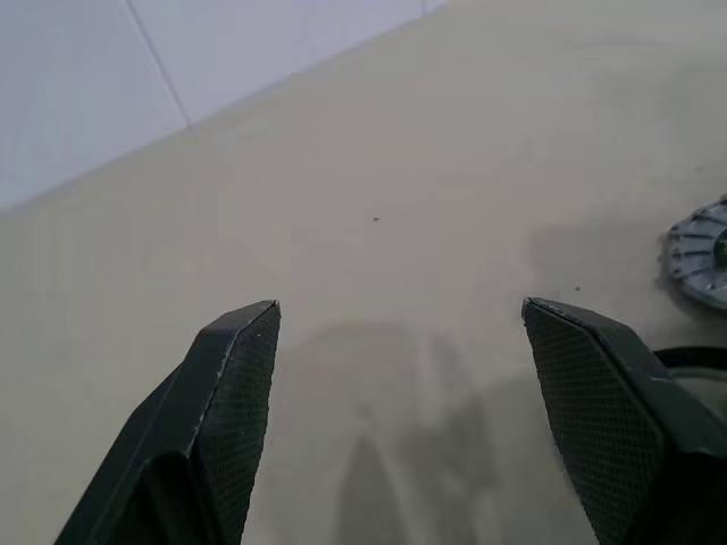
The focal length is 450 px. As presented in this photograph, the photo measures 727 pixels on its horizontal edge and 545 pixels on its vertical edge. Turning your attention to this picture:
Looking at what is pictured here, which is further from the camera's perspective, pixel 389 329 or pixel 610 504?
pixel 389 329

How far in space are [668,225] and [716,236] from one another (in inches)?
1.01

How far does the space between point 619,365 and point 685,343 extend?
0.491ft

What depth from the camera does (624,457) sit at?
0.213 feet

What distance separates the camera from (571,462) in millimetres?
82

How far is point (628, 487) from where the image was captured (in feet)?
0.211

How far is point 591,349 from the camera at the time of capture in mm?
75

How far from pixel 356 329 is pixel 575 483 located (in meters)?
0.160

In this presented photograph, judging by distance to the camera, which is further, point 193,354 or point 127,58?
point 127,58

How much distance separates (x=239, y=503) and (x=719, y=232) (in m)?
0.240

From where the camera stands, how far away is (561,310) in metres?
0.090

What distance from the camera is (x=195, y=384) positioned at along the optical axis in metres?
0.066

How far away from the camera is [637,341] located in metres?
0.074

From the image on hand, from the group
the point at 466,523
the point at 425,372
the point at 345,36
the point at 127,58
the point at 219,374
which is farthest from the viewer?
the point at 345,36

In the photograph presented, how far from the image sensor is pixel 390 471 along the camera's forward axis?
179mm

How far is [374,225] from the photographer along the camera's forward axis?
0.295 metres

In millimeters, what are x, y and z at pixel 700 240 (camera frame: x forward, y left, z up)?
(209, -159, 16)

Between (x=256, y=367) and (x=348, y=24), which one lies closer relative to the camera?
(x=256, y=367)

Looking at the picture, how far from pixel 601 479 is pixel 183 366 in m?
0.069

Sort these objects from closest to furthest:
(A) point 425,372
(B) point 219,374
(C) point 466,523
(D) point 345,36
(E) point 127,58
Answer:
1. (B) point 219,374
2. (C) point 466,523
3. (A) point 425,372
4. (E) point 127,58
5. (D) point 345,36

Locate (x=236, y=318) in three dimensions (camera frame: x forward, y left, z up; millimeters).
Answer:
(87, 25, -9)

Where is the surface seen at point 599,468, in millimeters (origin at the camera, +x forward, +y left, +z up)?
(72, -38, -32)

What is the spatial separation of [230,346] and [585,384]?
0.060 metres
